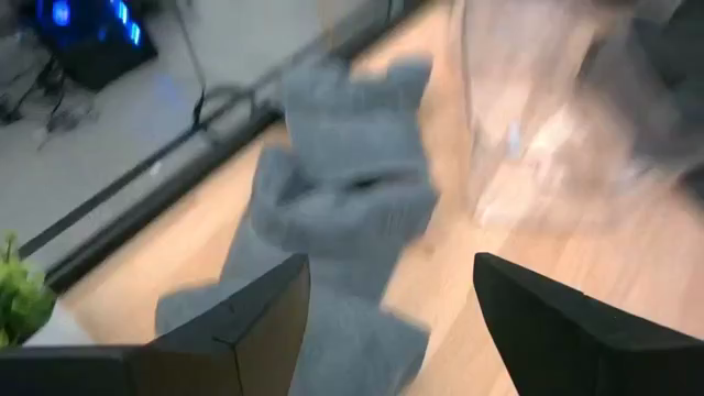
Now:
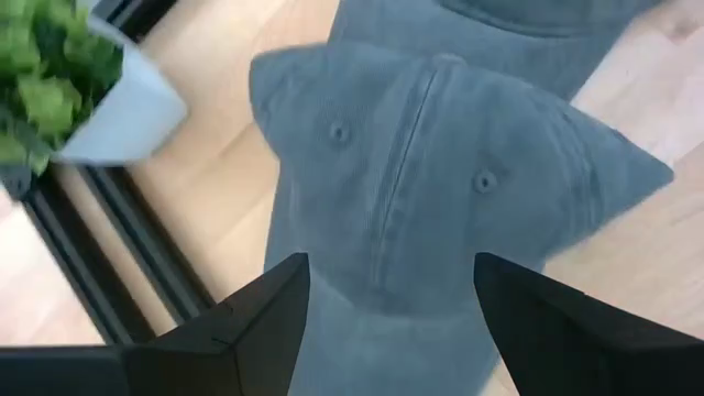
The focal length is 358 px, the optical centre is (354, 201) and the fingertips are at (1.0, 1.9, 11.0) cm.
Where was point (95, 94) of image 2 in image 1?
[21, 336]
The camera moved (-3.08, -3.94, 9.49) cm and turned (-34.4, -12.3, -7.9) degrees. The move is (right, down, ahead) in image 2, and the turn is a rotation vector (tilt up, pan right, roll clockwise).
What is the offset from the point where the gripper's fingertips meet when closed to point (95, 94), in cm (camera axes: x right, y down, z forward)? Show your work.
Same point in image 1: (21, 336)
Lens distortion: small
With the camera's turn undone = (21, 336) rotated by (34.4, 12.3, 7.9) degrees = (144, 74)
Shift in x = 144 - 95 = 49 px
Pixels from centre = 144 - 354 = -210 px
Depth = (focal length · move right - pixels from centre · move ahead) / shift = (358 · (-3.08) - (-210) · 9.49) / 49 = (-1102.64 - (-1992.9)) / 49 = 890.26 / 49 = 18.2 cm
Right of the camera ≈ -13.4 cm
Down from the camera ≈ -5.6 cm
From the fingertips = (right, down, depth) - fingertips = (-13.4, -5.6, 18.2) - (1.0, 1.9, 11.0) = (-14.4, -7.5, 7.2) cm
Between the fingers? no
